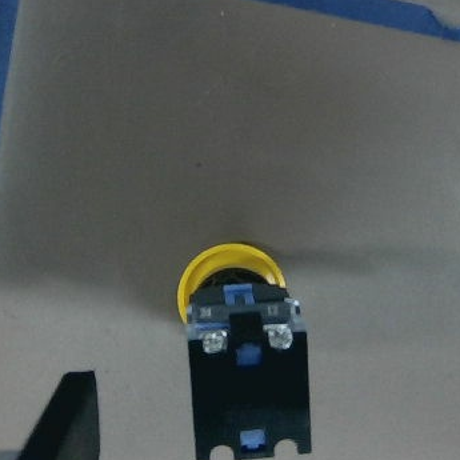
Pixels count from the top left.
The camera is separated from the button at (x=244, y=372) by 15 centimeters.
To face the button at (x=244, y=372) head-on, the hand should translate 1 centimeter to the left and 1 centimeter up.
